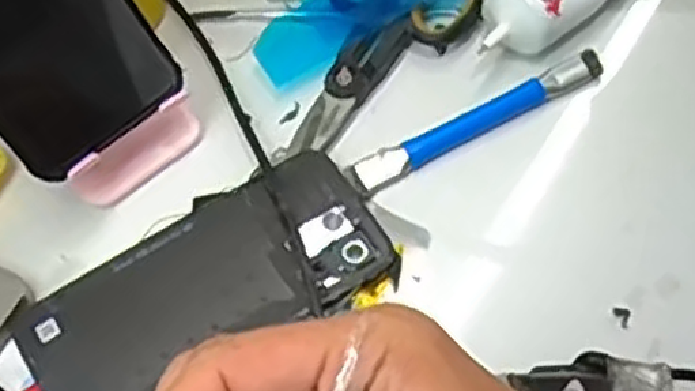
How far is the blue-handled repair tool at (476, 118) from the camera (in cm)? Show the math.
Edge pixels: (354, 184), (599, 57)
Physical size across the line of sight ≈ 13.2 cm
Size in the image = √((599 − 354)² + (184 − 57)²) = 276 px
Focal length ≈ 930 px
Depth = focal length × physical size / size in the image = 930 × 13.2 / 276 = 44.5 cm
